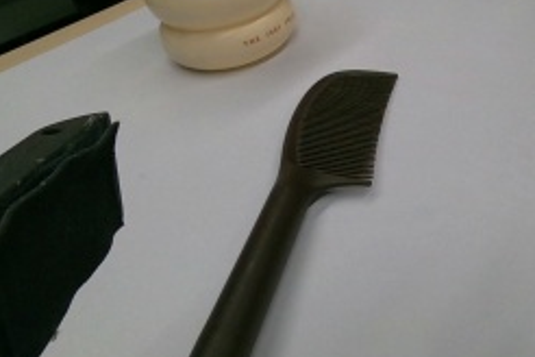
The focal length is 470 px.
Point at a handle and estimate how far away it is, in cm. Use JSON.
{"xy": [244, 312], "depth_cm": 16.4}
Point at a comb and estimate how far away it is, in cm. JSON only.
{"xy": [336, 125], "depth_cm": 25.9}
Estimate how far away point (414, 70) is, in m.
0.30
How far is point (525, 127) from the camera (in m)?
0.25
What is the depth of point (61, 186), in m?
0.07
